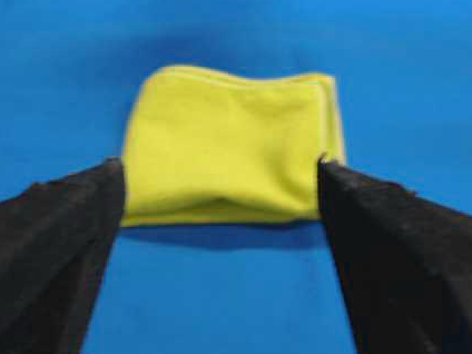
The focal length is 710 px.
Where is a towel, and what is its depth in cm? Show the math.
Position in the image: (226, 144)
Opposite edges: (124, 146), (343, 146)
Span in pixels = 343 − 124 = 219 px
Physical span ≈ 14.5 cm
Distance from the camera = focal length × physical span ÷ span in pixels = 710 × 14.5 ÷ 219 = 47.0 cm
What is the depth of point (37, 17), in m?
0.634
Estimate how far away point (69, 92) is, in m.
0.538
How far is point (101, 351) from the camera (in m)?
0.352
